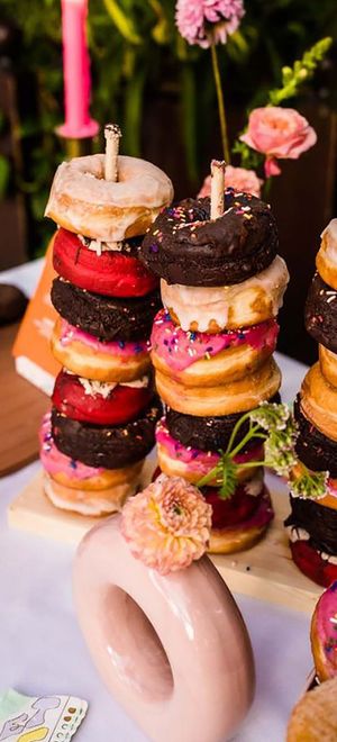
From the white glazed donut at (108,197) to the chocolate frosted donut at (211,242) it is 0.10m.
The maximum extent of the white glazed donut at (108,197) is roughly 0.09m.
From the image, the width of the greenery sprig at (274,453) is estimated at 0.07m.
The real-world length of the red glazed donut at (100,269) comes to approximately 0.08m.
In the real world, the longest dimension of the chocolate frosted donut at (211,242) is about 0.09m.
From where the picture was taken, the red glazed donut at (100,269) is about 1.01m away.
